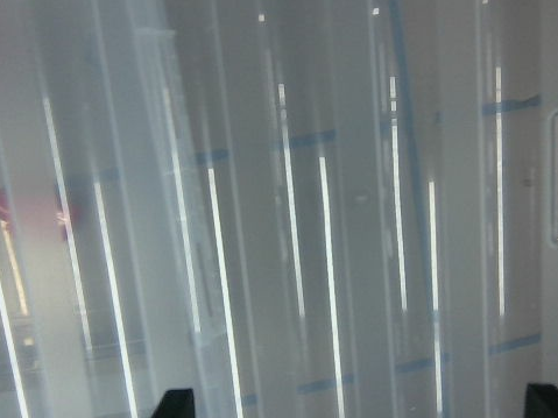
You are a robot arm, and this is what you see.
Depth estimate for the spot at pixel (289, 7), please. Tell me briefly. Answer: Depth: 470 mm.
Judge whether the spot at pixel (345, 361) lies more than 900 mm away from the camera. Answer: nope
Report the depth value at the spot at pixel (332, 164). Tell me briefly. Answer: About 497 mm from the camera.
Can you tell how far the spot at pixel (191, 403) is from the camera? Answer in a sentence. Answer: Its depth is about 146 mm.
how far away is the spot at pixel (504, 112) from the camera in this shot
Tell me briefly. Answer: 493 mm.
